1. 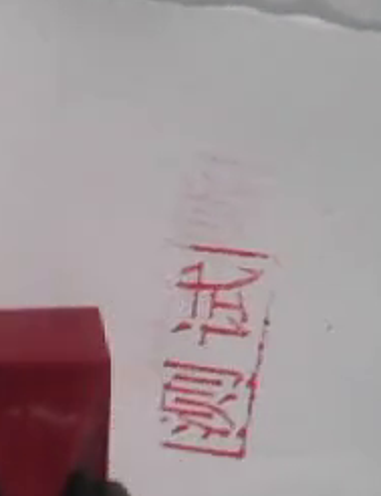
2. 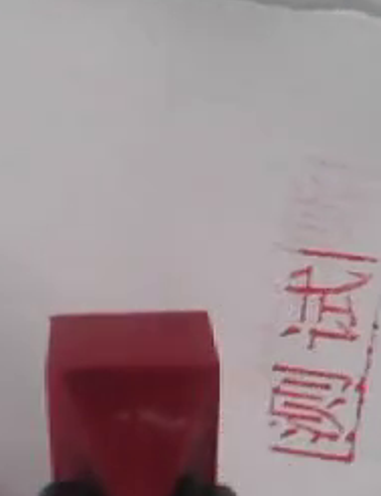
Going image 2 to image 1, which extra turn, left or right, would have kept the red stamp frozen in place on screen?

left

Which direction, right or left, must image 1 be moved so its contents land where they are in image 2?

right

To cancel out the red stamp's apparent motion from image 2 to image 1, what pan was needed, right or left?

left

